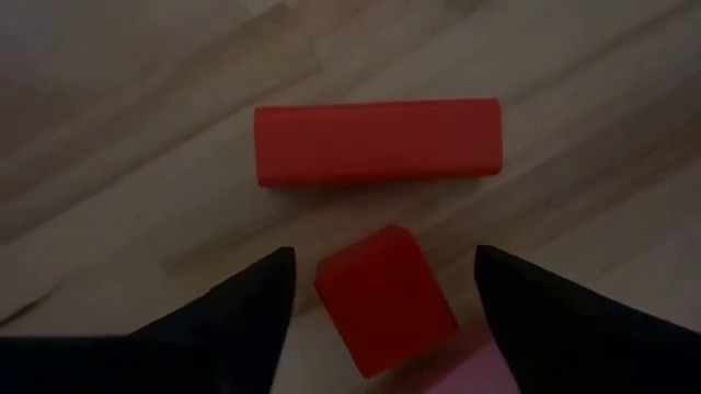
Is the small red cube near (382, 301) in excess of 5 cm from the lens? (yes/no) yes
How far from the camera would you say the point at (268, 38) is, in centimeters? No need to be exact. It's roughly 12 cm from the lens.
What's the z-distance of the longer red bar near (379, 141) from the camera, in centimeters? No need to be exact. It's 11 cm away.
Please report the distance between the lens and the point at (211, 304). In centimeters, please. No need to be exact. It's roughly 7 cm from the lens.
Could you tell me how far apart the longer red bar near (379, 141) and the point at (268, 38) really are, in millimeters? Approximately 54 mm.
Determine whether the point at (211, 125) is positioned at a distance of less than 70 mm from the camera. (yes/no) no
